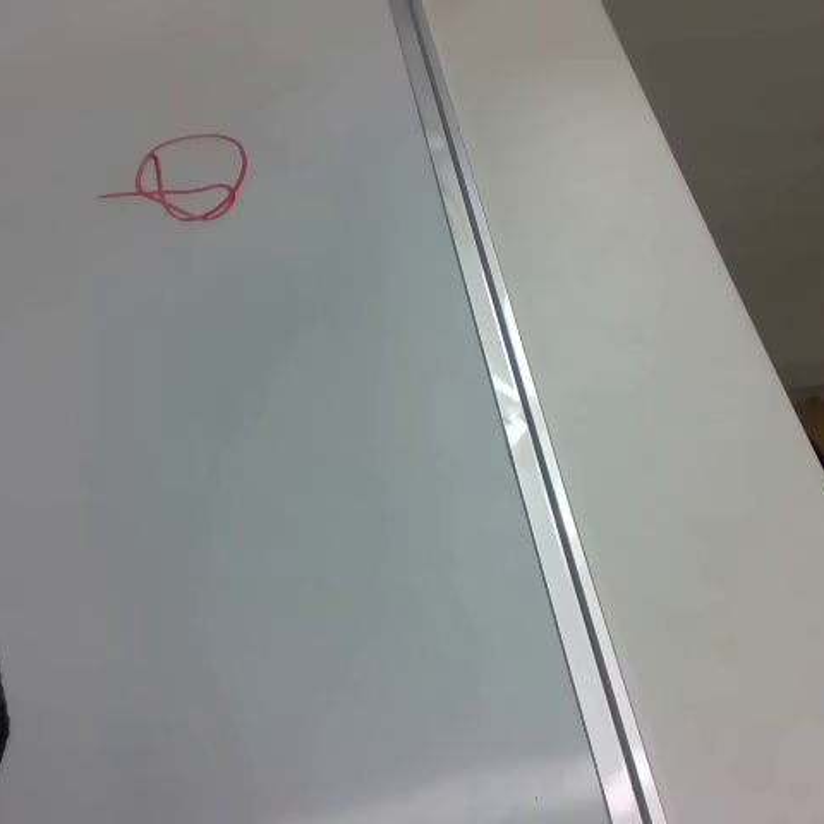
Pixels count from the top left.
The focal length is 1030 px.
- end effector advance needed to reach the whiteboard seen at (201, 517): 253 millimeters.
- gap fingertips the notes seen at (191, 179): 431 millimeters.
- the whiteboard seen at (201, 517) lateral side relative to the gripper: Left.
